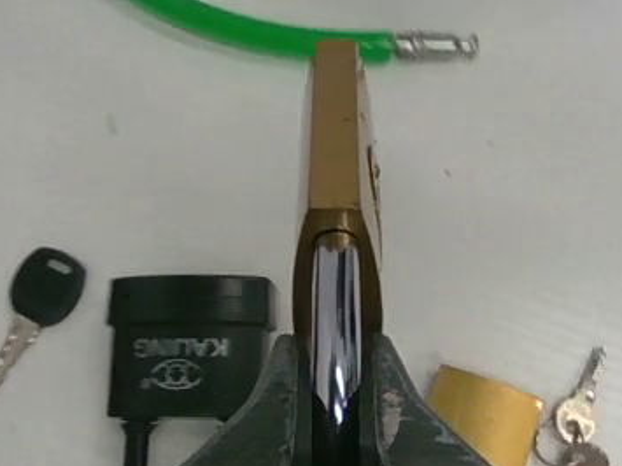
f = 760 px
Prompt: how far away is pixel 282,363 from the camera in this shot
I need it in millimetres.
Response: 123 millimetres.

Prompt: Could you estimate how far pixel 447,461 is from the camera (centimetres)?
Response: Estimated at 8.3 centimetres.

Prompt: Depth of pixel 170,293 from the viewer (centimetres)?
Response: Its depth is about 25.6 centimetres.

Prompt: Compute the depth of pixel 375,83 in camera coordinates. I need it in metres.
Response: It's roughly 0.305 metres from the lens.

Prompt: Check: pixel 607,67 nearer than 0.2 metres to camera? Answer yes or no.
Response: No

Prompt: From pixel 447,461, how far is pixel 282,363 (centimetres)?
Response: Estimated: 4.4 centimetres.

